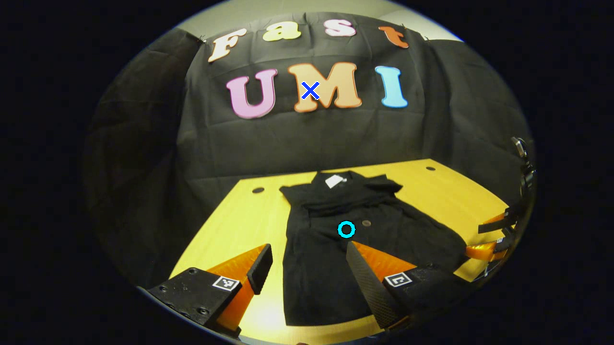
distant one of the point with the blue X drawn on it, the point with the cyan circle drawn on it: point with the blue X drawn on it
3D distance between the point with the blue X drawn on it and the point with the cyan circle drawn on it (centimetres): 69.0
